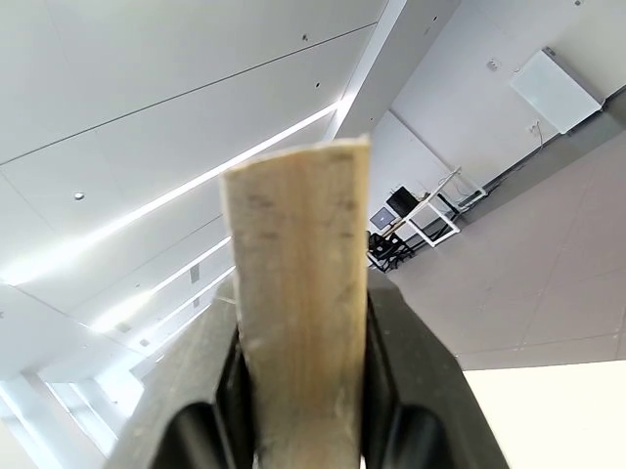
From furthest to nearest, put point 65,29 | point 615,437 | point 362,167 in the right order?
1. point 65,29
2. point 615,437
3. point 362,167

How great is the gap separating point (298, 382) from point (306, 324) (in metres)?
0.01

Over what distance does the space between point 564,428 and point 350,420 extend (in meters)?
0.47

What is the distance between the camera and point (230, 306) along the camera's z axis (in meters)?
0.07

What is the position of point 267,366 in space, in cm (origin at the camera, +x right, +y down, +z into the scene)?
(-0.9, 2.4, 6.2)

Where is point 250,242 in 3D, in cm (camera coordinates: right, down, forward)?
(-1.2, -0.2, 5.8)

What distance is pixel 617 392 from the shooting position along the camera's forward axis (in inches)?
13.60

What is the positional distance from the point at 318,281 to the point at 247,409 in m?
0.03

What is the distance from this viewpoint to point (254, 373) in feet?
0.20

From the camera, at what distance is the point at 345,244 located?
58 millimetres

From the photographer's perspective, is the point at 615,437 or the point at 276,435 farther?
the point at 615,437

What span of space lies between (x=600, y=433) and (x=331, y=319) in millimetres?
461

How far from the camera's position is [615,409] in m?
0.33

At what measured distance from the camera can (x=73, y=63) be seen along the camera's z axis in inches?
62.16

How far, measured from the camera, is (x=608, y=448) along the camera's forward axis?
30.6 cm

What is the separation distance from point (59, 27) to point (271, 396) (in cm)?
214.5

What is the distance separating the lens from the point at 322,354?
2.40 inches

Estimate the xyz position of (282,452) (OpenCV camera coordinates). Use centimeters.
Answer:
(-0.7, 4.5, 6.7)

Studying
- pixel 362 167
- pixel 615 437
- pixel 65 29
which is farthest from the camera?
pixel 65 29

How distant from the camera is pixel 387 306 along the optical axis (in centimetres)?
6.9

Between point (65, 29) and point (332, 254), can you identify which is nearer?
point (332, 254)
